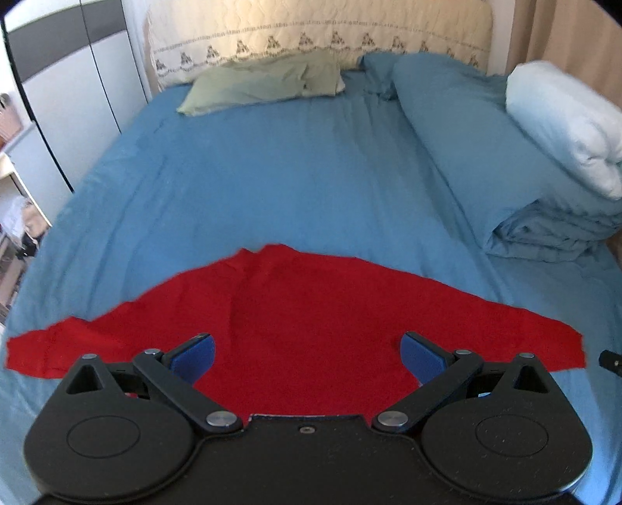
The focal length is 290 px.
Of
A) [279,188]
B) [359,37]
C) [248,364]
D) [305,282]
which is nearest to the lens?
[248,364]

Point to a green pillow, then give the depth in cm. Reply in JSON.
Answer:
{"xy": [260, 83], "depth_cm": 94.8}

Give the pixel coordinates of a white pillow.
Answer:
(563,120)

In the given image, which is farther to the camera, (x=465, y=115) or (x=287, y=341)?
(x=465, y=115)

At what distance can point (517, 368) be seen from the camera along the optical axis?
7.5cm

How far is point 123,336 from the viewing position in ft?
1.40

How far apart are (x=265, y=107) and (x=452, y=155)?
70.2 centimetres

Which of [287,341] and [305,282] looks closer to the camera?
[287,341]

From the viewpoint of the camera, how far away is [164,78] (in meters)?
1.16

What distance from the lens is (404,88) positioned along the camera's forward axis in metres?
0.82

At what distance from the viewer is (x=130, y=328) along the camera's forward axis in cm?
43.6

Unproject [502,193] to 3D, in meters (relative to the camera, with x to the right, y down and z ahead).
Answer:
(0.352, -0.134, 0.435)

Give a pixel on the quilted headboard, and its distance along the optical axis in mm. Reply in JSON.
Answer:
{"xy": [311, 35], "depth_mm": 1055}

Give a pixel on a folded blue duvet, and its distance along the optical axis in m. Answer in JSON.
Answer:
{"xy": [485, 163], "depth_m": 0.483}

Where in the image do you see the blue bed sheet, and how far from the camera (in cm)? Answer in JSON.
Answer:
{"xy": [271, 171], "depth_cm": 69.6}

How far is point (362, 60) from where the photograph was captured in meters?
1.14

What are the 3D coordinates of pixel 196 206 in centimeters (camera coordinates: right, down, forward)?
(-27.1, -13.9, 62.6)

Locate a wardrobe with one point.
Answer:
(70, 78)

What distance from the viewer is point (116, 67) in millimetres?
952

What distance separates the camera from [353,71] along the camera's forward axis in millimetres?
1135

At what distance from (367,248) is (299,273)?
13.9 centimetres

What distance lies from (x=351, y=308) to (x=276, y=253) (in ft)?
0.58

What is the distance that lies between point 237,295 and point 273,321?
0.08m
